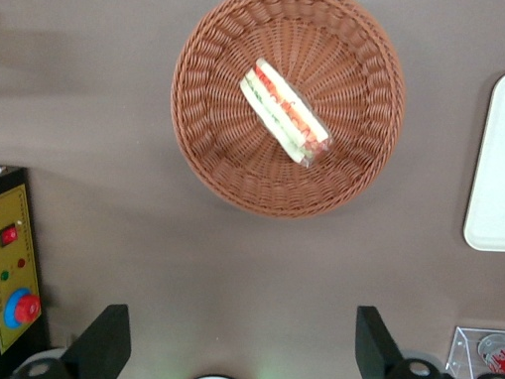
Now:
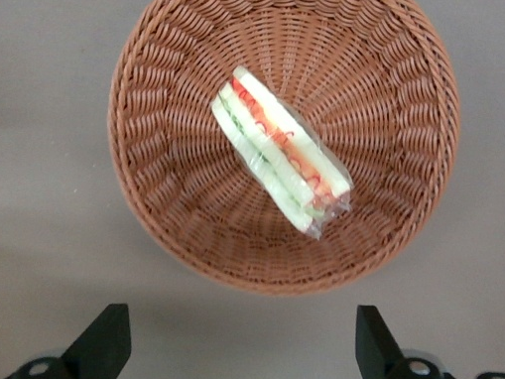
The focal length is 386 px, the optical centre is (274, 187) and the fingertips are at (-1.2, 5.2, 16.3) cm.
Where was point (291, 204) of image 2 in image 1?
[291, 146]
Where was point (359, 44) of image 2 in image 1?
[342, 46]
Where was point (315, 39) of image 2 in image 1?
[312, 41]
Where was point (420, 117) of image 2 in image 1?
[380, 97]
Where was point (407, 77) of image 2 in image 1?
[372, 70]
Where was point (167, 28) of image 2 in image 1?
[214, 31]
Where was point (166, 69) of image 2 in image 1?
[210, 58]
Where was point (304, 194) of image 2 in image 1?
[299, 140]
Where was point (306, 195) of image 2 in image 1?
[301, 140]
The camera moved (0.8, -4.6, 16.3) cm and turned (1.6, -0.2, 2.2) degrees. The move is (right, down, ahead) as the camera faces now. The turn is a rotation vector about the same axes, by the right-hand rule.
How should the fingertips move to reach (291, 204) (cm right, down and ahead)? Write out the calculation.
Match in image 1: (291, 146)
Lens distortion: small
Without the rotation = (291, 146) rotated by (-1.6, 0.2, -2.2) degrees = (291, 156)
Shift in y = 156 - 204 = -48 px
Pixels from centre = 156 - 187 = -31 px
Depth = (focal length * move down - pixels from centre * move ahead) / shift = (386 * (-4.6) - (-31) * 16.3) / (-48) = (-1775.6 - (-505.3)) / (-48) = -1270.3 / (-48) = 26.5 cm
Right of the camera = (x - centre x) * depth / focal length = (291 - 274) * 26.5 / 386 = 1.2 cm
Down from the camera = (y - centre y) * depth / focal length = (204 - 187) * 26.5 / 386 = 1.2 cm
From the fingertips = (right, down, depth) - fingertips = (1.2, 1.2, 26.5) - (-1.2, 5.2, 16.3) = (2.4, -4.0, 10.2) cm
Between the fingers? no
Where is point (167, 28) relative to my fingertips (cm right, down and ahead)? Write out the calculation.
Match in image 1: (214, 31)
Lens distortion: small
Without the rotation = (214, 31) rotated by (-1.6, 0.2, -2.2) degrees = (210, 46)
Shift in x = 210 - 167 = 43 px
Pixels from centre = 210 - 274 = -64 px
Depth = (focal length * move right - pixels from centre * move ahead) / shift = (386 * 0.8 - (-64) * 16.3) / 43 = (308.8 - (-1043.2)) / 43 = 1352 / 43 = 31.4 cm
Right of the camera ~ -8.8 cm
Down from the camera ~ -13.1 cm
From the fingertips = (right, down, depth) - fingertips = (-8.8, -13.1, 31.4) - (-1.2, 5.2, 16.3) = (-7.6, -18.3, 15.1) cm
Between the fingers? no
